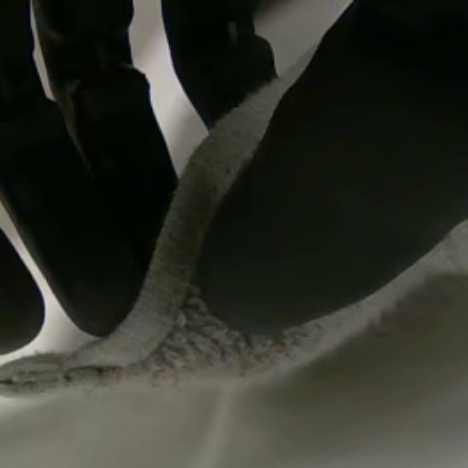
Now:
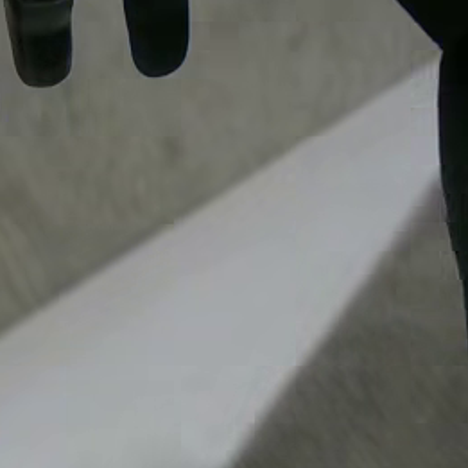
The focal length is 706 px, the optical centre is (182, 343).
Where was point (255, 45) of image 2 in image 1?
out of view
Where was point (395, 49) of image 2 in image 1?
out of view
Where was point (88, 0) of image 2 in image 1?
out of view
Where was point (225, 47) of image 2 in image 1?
out of view
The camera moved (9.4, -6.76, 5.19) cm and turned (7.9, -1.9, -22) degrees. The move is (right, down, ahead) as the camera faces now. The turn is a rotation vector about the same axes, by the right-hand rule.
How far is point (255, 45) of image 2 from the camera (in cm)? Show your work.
Match in image 1: out of view, so can't triangulate
Depth by eye ≈ 77.3 cm
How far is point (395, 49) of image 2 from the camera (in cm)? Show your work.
Match in image 1: out of view, so can't triangulate
Depth by eye ≈ 87.6 cm
